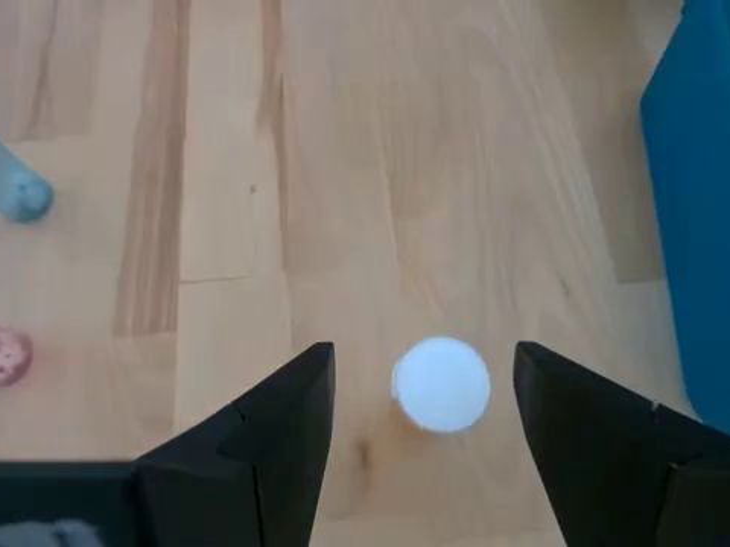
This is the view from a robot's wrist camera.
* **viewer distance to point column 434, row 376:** 13.4 centimeters.
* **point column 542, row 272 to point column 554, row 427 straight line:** 13.3 centimeters.
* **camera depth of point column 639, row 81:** 24.2 centimeters.
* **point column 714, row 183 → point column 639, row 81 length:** 9.6 centimeters.
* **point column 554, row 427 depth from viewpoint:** 8.5 centimeters.
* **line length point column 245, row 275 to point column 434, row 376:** 10.6 centimeters.
